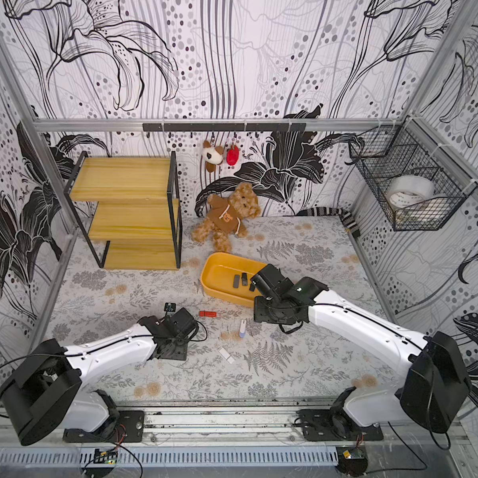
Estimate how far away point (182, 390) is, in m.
0.811
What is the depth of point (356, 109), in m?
0.927
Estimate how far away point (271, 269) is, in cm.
66.0
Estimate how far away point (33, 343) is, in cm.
95.3
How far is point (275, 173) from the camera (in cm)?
112.0
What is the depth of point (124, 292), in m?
1.021
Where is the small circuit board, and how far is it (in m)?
(111, 457), 0.740 m
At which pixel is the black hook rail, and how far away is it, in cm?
(146, 126), 92.1 cm
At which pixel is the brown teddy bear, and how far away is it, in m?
(228, 216), 1.122 m
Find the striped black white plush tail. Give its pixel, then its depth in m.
(344, 215), 1.234 m
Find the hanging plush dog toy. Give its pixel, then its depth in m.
(213, 156), 0.963 m
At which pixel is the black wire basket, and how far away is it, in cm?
(418, 181), 72.6 cm
